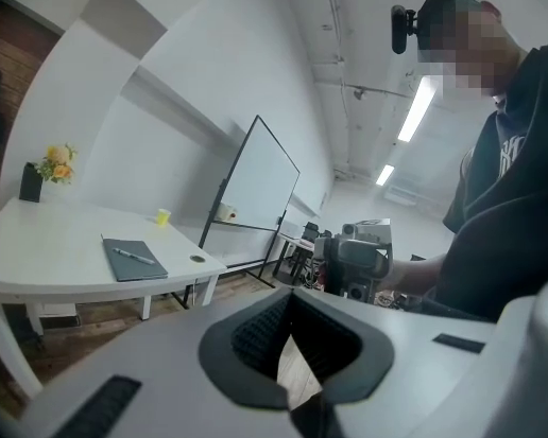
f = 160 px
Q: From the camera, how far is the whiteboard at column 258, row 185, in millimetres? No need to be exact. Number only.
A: 1447
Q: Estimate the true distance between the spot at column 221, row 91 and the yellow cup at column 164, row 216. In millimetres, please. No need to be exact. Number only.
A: 901
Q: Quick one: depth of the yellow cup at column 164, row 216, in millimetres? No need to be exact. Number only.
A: 780
